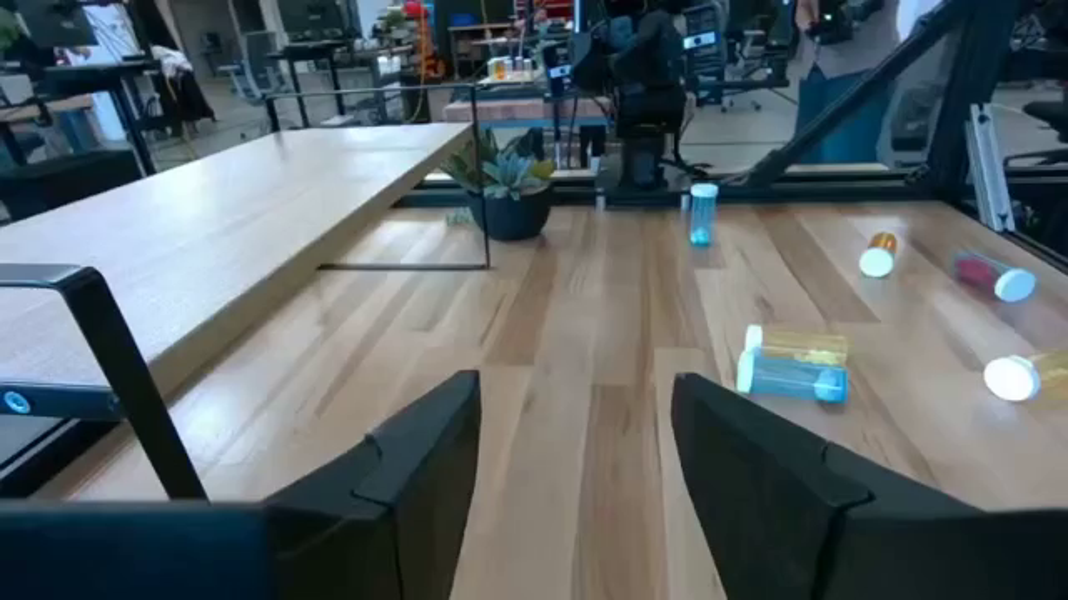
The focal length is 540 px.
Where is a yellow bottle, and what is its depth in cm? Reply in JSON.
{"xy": [821, 349], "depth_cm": 37.2}
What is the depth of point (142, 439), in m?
0.152
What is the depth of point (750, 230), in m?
0.609
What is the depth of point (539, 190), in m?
0.588
